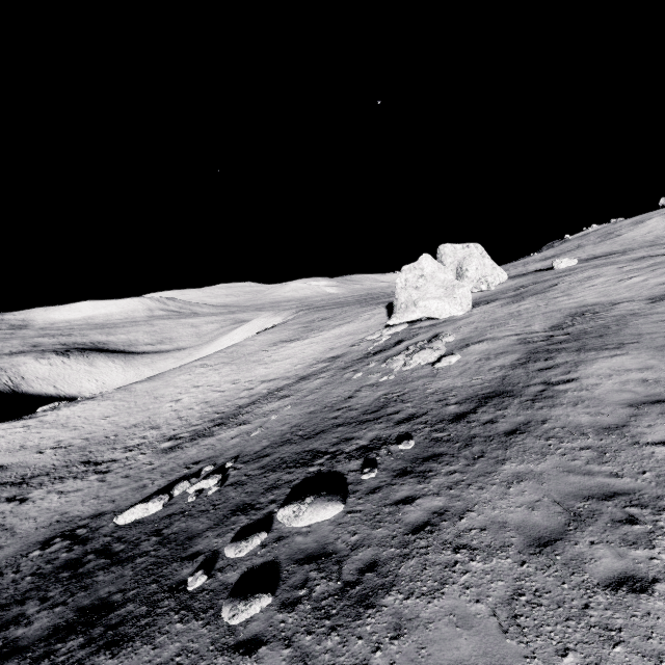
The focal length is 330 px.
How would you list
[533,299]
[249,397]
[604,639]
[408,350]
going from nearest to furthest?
1. [604,639]
2. [408,350]
3. [533,299]
4. [249,397]

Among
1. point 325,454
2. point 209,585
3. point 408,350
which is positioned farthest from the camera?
point 408,350

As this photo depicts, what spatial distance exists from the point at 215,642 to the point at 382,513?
400cm

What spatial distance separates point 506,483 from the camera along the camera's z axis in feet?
24.1

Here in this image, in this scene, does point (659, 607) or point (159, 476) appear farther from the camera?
point (159, 476)

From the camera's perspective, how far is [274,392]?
27.2 m

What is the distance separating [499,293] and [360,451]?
26705 mm

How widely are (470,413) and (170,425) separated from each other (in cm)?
2610

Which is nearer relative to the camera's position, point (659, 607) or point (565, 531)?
point (659, 607)

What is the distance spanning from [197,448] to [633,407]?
820 inches

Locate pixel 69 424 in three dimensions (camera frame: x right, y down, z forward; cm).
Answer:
(-2748, 959, 3469)

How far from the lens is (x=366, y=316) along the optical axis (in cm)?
4500

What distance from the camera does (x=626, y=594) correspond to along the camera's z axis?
4520 millimetres

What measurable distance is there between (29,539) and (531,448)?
20866 mm

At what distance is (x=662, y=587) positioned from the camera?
447 centimetres

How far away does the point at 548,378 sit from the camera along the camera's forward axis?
38.5 ft

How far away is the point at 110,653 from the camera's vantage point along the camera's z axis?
6652mm

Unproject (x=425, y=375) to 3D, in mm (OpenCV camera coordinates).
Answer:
(4610, 2138, 16484)

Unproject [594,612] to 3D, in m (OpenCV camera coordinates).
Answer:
(3.50, 3.73, 4.43)

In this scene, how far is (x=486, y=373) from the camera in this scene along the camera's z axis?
1410 centimetres

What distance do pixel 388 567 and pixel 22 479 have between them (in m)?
30.8

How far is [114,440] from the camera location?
95.0ft

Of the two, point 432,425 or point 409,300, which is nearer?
point 432,425
